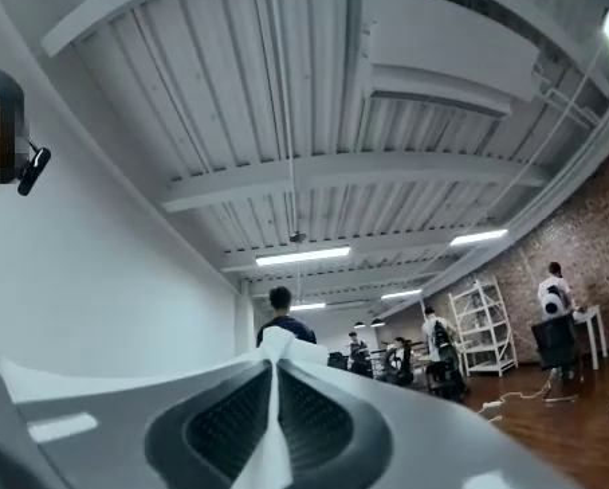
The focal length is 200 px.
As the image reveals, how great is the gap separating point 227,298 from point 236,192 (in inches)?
98.58

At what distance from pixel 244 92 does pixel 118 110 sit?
1.069m

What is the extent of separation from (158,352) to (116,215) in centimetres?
135.4

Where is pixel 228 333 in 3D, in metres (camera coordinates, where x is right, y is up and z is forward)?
(-1.408, -1.687, 3.405)

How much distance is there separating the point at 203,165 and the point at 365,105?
5.264ft

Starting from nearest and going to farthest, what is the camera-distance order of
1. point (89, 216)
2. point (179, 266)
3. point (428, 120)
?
point (89, 216)
point (428, 120)
point (179, 266)

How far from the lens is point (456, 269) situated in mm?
4318

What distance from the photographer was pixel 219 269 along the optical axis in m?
3.131

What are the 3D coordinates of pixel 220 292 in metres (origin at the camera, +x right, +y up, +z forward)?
(-1.486, -0.845, 3.323)

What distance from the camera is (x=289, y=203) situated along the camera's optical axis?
2.547 m

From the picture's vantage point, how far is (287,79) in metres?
1.312

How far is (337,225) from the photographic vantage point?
10.206 feet

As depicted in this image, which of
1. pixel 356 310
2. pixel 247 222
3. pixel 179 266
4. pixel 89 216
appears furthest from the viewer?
pixel 356 310

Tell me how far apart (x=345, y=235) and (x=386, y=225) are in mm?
708

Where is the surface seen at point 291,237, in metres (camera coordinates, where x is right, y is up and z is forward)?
(-0.138, 0.082, 2.214)

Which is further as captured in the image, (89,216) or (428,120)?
(428,120)

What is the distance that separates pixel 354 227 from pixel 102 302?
3.257m

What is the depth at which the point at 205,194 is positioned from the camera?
1753 millimetres

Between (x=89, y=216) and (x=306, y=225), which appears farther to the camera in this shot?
(x=306, y=225)

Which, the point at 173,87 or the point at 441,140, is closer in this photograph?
the point at 173,87

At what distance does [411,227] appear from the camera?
11.247ft

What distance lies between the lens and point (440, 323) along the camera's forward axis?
9.718 ft

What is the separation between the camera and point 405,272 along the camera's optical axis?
4.612 m
